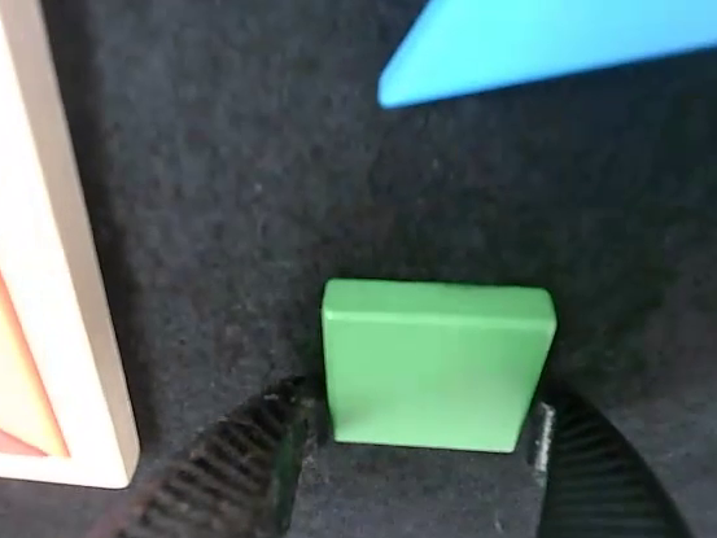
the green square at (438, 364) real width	4.1cm
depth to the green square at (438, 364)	10.9cm
